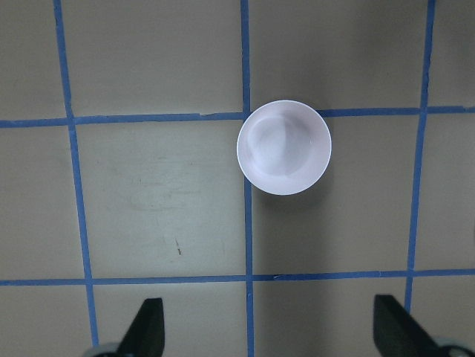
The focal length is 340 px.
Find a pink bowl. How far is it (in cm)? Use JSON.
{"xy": [284, 147], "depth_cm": 47.2}
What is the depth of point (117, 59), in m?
0.45
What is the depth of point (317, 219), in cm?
49.6
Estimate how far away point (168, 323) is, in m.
0.53
